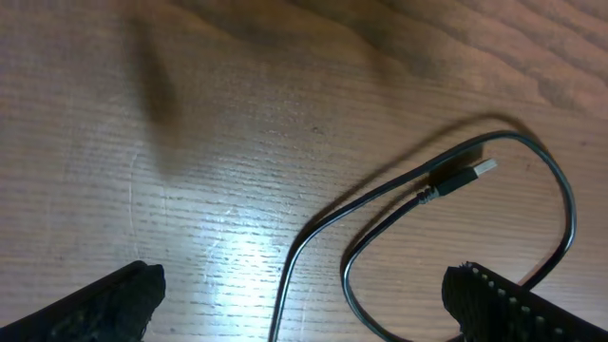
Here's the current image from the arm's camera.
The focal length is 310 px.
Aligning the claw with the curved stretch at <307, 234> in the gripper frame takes 0.1 cm right and 3.0 cm down.
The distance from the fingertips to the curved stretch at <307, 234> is 6.9 cm.
